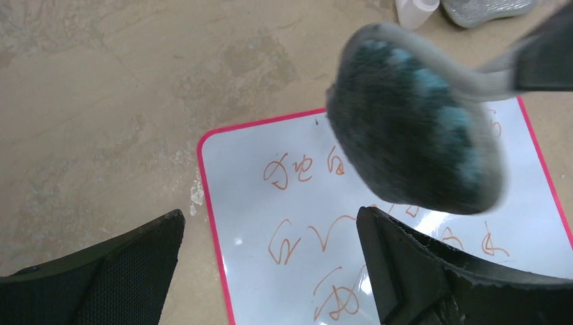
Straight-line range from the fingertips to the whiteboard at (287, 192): 0.18 m.
